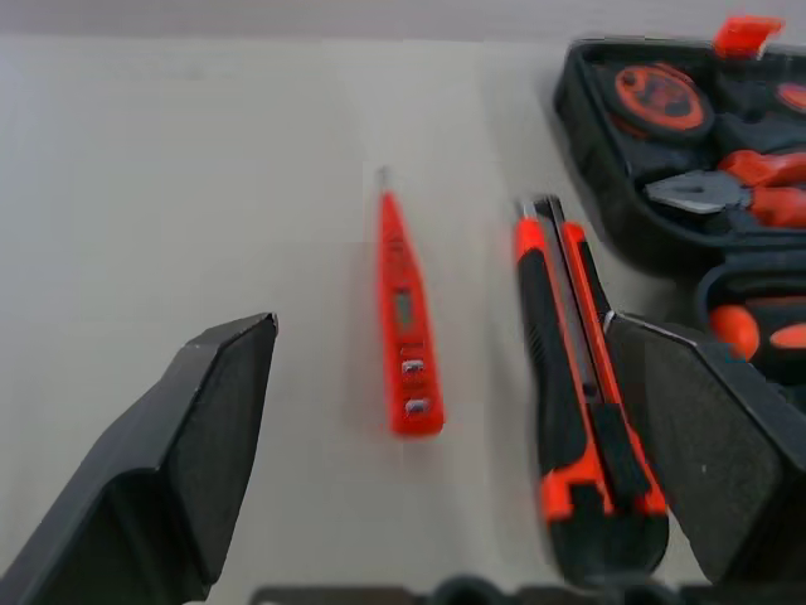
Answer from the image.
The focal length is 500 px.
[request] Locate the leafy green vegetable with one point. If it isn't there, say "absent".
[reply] absent
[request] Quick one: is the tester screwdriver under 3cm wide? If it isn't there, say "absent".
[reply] yes
